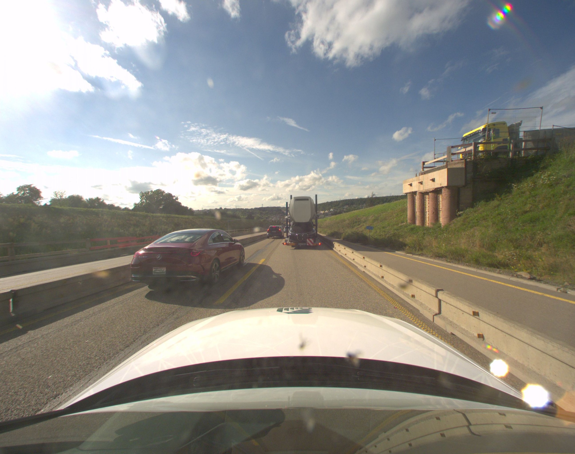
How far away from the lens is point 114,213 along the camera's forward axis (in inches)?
2397

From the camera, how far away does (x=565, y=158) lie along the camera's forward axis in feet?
41.2

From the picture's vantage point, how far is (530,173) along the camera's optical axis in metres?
13.5

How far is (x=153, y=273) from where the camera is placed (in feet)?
13.8

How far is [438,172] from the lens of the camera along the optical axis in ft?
51.7

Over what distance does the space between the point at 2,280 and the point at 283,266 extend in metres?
9.73

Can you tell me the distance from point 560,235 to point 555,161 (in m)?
9.09

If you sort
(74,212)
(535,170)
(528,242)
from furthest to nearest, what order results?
(74,212) → (535,170) → (528,242)

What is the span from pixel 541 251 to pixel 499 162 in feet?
33.8

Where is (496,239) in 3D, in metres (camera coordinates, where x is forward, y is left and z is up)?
(9.67, -9.21, -0.62)

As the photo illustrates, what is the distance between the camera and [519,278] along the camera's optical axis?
221 inches

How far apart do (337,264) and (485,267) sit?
4.91 m

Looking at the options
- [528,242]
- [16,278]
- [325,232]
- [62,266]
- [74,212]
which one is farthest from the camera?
[74,212]

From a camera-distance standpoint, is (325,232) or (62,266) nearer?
(62,266)

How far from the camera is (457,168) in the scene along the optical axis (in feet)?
48.2

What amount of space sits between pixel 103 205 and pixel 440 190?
8563 cm

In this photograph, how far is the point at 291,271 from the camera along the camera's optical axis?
23.7ft

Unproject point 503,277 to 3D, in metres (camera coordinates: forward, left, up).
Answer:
(5.94, -5.85, -1.42)

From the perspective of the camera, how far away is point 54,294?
421cm

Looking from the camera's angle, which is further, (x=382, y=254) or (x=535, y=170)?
(x=535, y=170)

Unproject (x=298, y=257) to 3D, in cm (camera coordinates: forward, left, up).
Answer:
(1053, -34, -152)

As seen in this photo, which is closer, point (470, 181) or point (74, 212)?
point (470, 181)

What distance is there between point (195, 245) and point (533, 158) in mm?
21292
